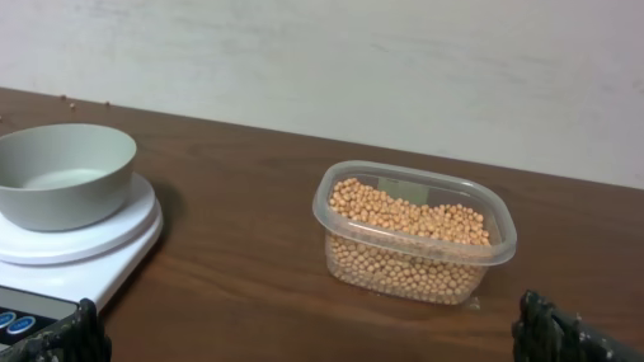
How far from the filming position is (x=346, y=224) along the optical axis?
0.30 m

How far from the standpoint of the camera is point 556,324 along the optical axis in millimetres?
79

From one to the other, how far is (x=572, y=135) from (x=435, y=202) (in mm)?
316

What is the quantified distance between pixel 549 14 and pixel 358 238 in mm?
410

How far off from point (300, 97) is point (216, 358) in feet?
1.36

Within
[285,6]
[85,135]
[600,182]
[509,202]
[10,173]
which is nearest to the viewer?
[10,173]

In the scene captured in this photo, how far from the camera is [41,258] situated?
0.29 metres

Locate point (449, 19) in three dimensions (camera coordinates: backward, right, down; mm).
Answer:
(-534, 160, -203)

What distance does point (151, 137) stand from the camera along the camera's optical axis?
1.872 ft

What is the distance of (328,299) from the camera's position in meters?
0.33

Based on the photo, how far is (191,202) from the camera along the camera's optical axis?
43.7 cm

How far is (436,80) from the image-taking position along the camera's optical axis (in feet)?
1.87

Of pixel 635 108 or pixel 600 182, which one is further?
pixel 600 182

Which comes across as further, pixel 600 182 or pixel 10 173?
pixel 600 182

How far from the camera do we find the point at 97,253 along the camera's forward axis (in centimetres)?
30.6

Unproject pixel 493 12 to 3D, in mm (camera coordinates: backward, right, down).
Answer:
(-525, 211, -208)

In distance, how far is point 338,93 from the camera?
0.60m

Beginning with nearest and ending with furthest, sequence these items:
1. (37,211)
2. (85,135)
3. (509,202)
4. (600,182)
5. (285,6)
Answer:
(37,211), (85,135), (509,202), (285,6), (600,182)

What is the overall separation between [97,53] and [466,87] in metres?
0.54

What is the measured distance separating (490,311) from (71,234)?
1.111ft

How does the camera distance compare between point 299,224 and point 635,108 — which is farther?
point 635,108

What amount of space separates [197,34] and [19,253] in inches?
15.58

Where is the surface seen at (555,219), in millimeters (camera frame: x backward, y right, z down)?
(-479, 266, 44)
